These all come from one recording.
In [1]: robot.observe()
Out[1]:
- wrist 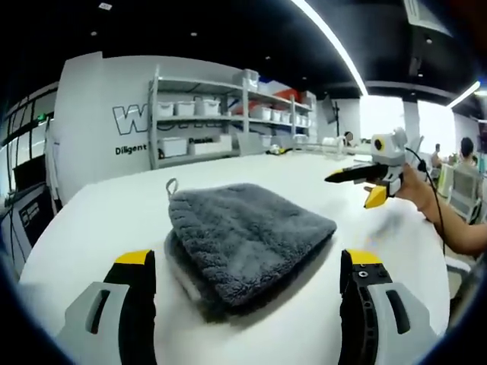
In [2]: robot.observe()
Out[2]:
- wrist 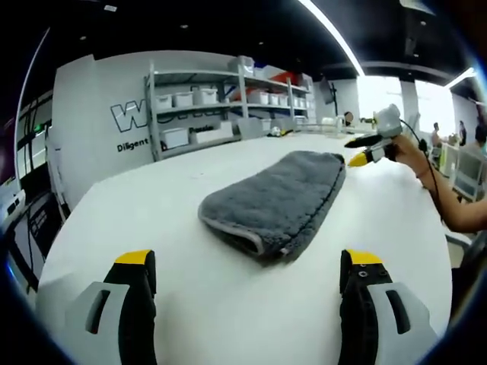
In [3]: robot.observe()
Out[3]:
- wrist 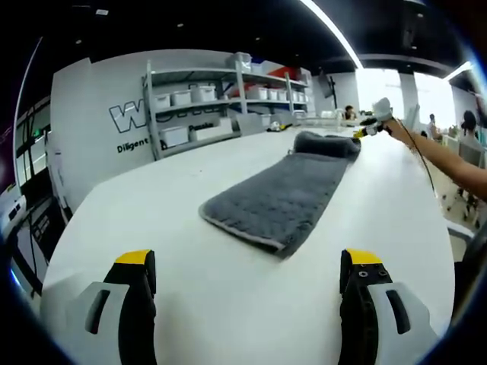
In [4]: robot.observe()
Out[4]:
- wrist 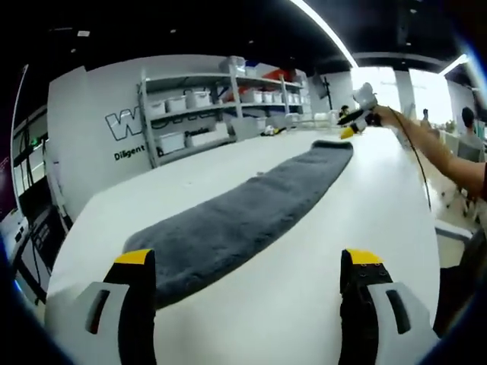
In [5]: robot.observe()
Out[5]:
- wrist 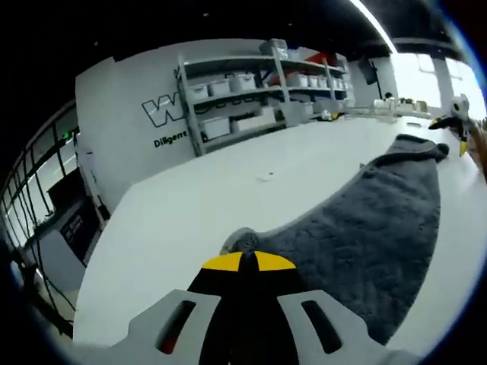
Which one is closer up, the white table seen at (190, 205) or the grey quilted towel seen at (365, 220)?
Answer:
grey quilted towel
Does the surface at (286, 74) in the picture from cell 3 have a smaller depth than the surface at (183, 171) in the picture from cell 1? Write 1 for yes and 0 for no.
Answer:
0
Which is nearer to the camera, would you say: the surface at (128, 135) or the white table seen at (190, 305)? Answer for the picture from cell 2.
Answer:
white table seen at (190, 305)
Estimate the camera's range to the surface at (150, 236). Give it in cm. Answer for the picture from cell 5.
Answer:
25.4
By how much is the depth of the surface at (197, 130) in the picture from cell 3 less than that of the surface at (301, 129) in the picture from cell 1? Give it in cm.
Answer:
229.3
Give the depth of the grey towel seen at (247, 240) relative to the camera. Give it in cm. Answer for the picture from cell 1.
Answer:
16.1
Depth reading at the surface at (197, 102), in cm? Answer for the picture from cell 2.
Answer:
211.2
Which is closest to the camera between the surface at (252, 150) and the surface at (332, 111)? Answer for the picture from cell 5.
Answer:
surface at (252, 150)
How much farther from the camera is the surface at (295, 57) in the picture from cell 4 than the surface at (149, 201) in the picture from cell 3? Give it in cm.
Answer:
322.8
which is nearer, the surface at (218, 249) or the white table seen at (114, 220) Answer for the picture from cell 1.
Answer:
surface at (218, 249)
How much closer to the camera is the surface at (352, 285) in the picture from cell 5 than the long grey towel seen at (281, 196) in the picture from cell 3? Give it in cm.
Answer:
15.7
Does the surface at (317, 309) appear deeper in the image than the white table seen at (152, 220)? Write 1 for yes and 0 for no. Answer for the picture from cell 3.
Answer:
0
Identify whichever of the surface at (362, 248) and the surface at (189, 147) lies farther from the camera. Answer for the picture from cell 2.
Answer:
surface at (189, 147)
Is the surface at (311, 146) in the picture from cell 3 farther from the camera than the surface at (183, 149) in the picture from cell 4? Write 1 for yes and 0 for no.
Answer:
0
